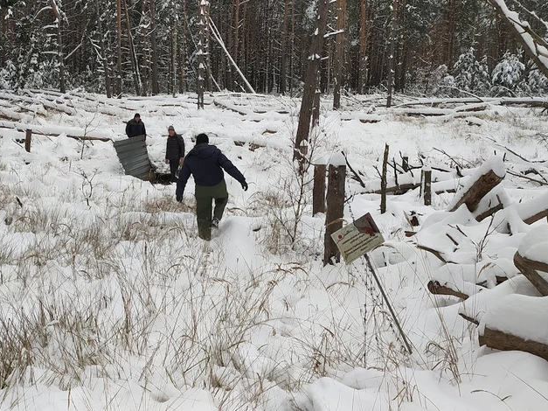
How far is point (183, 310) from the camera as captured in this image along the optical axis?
118 inches

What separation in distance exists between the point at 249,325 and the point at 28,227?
368 cm

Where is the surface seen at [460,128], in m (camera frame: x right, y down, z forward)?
(6.79, -2.82, 16.38)

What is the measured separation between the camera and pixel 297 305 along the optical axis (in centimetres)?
340

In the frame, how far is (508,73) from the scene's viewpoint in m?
26.5

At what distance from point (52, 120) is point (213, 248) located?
14021 mm

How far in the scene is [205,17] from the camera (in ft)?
60.9

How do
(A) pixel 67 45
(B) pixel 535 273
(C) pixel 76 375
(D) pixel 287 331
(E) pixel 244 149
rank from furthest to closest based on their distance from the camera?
(A) pixel 67 45 > (E) pixel 244 149 > (D) pixel 287 331 > (B) pixel 535 273 > (C) pixel 76 375

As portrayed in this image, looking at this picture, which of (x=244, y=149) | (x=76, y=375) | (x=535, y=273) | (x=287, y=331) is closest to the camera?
(x=76, y=375)

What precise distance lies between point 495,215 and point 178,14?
3195 centimetres

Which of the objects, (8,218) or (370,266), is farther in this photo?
(8,218)

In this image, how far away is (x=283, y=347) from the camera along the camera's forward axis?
2650mm

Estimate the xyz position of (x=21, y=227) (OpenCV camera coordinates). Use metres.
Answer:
(-3.12, 0.28, 4.86)

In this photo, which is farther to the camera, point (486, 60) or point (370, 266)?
point (486, 60)

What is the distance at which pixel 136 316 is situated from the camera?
104 inches

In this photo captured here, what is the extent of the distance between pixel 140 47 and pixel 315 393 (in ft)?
117

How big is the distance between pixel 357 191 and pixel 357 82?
1244 inches

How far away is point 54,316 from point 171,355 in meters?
0.85

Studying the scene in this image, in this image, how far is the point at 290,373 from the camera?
7.63 feet

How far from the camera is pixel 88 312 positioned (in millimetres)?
2726

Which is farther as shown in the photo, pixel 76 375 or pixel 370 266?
pixel 370 266

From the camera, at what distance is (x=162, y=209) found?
6538mm

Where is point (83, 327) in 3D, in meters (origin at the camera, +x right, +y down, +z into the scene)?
(-1.16, 0.74, 2.43)
